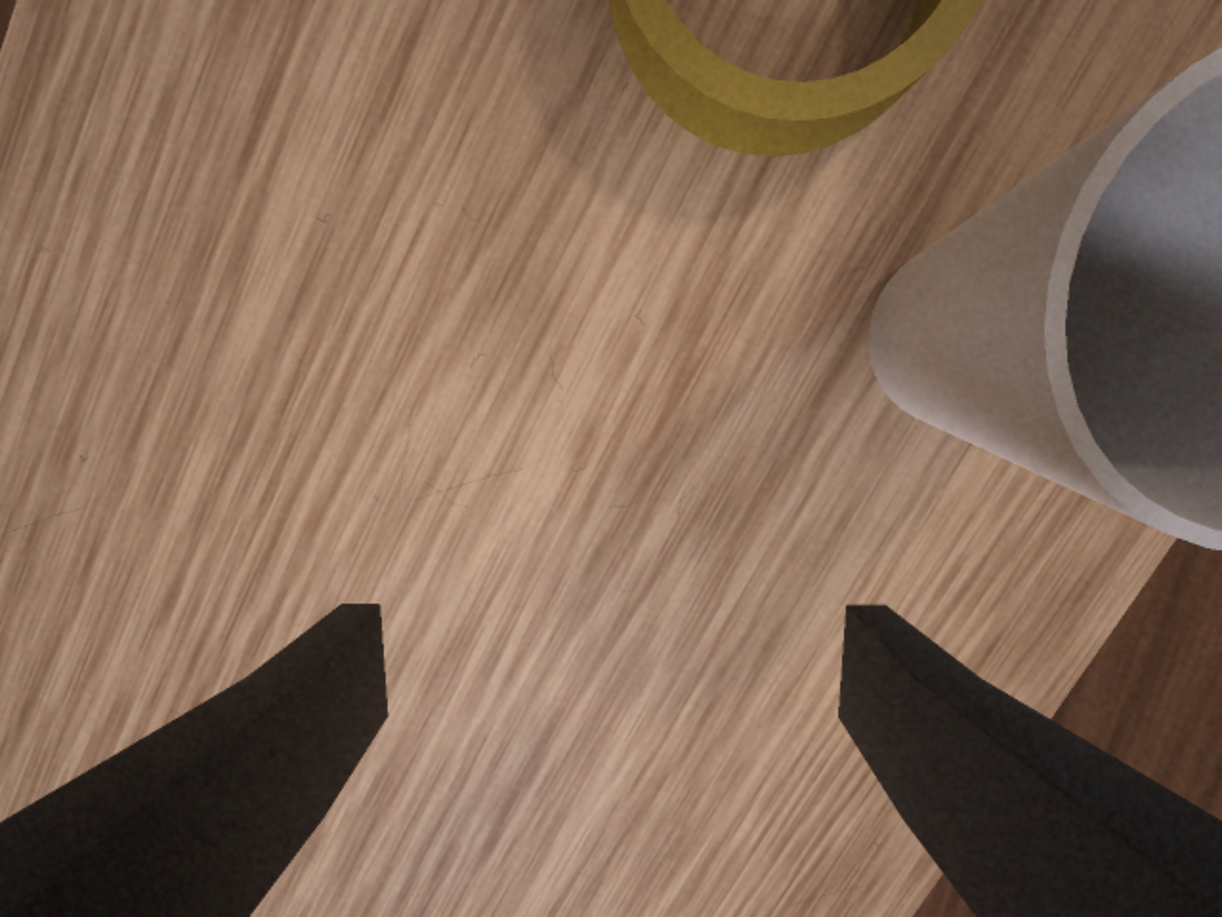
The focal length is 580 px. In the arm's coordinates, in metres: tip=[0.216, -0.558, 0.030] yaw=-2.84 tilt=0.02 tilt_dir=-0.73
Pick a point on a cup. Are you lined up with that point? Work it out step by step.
Cup: pixel (1123, 318)
Going straight down, the gripper lands at: (615, 544)
Error right in the image ≈ 0.127 m
Error up in the image ≈ 0.067 m
Image right, in the arm's axes = (cos(yaw), sin(yaw)) = (cos(-2.84), sin(-2.84)) = (-0.955, -0.297)
Image up, in the arm's axes = (-sin(yaw), cos(yaw)) = (0.297, -0.955)
Move = error right × image right + error up × image up = 0.127 × (-0.955, -0.297) + 0.067 × (0.297, -0.955) = (-0.101, -0.102) m
Goal = tip + move = (0.216, -0.558) + (-0.101, -0.102) = (0.115, -0.660) m
Length of the move = √((-0.101)² + (-0.102)²) = 0.144 m
Lined up (within 0.02 m)? 0.144 ≥ 0.02, so no
